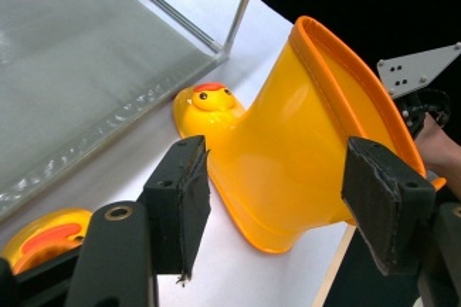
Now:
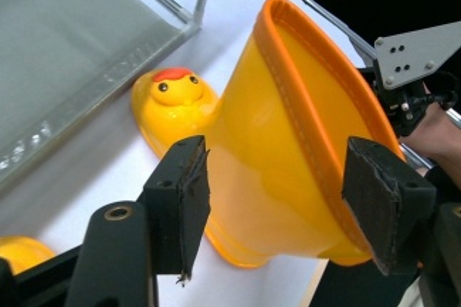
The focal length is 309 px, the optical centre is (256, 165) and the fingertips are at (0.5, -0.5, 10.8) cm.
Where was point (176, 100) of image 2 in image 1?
[214, 106]
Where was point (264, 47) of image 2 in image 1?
[298, 48]
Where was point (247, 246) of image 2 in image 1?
[276, 232]
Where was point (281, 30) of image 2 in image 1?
[310, 38]
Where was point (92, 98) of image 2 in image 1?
[141, 106]
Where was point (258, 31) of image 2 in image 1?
[292, 38]
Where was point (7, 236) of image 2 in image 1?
[71, 208]
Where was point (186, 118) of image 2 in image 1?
[221, 122]
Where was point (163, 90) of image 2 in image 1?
[203, 98]
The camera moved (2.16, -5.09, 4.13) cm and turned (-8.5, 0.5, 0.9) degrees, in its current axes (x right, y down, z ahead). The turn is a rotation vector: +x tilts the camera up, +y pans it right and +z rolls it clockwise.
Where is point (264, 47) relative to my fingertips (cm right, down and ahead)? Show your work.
In image 1: (298, 48)
Lens distortion: small
Corrected for the turn = (298, 48) rotated by (8.5, -0.5, -0.9) degrees = (296, -8)
Disparity in y = -8 - 47 = -55 px
Pixels from centre = -8 - 165 = -173 px
Depth = (focal length × move down - pixels from centre × move ahead) / disparity = (309 × (-5.09) - (-173) × 4.13) / (-55) = (-1572.81 - (-714.49)) / (-55) = -858.32 / (-55) = 15.6 cm
Right of the camera = (x - centre x) × depth / focal length = (264 - 256) × 15.6 / 309 = 0.4 cm
Down from the camera = (y - centre y) × depth / focal length = (47 - 165) × 15.6 / 309 = -6.0 cm
Offset = (right, down, depth) - fingertips = (0.4, -6.0, 15.6) - (0.5, -0.5, 10.8) = (-0.1, -5.5, 4.8) cm
Between the fingers? no
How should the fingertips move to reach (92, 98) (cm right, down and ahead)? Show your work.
In image 1: (141, 106)
Lens distortion: small
Corrected for the turn = (141, 106) rotated by (8.5, -0.5, -0.9) degrees = (132, 58)
Disparity in x = 132 - 92 = 40 px
Pixels from centre = 132 - 256 = -124 px
Depth = (focal length × move right - pixels from centre × move ahead) / disparity = (309 × 2.16 - (-124) × 4.13) / 40 = (667.44 - (-512.12)) / 40 = 1179.56 / 40 = 29.5 cm
Right of the camera = (x - centre x) × depth / focal length = (92 - 256) × 29.5 / 309 = -15.7 cm
Down from the camera = (y - centre y) × depth / focal length = (98 - 165) × 29.5 / 309 = -6.4 cm
Offset = (right, down, depth) - fingertips = (-15.7, -6.4, 29.5) - (0.5, -0.5, 10.8) = (-16.2, -5.9, 18.7) cm
Between the fingers? no
